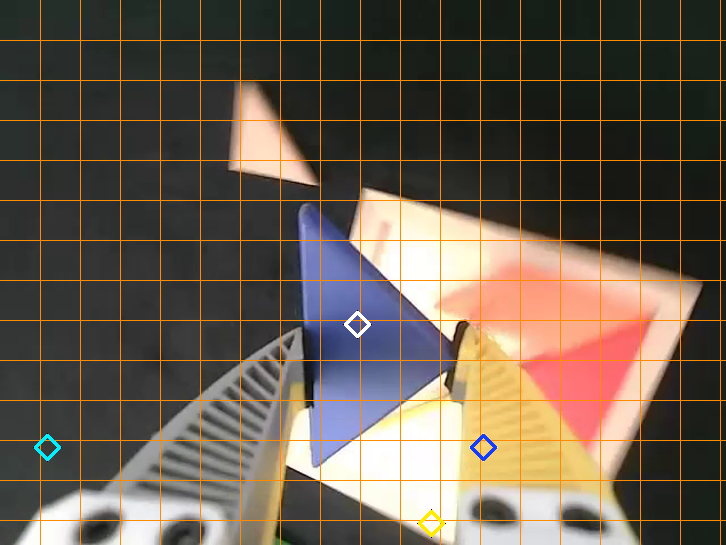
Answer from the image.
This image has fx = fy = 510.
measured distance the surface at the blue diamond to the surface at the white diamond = 41 mm
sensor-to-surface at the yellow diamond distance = 208 mm
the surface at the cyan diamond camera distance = 257 mm
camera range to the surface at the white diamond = 120 mm
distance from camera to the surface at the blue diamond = 90 mm
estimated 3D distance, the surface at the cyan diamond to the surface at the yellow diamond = 190 mm
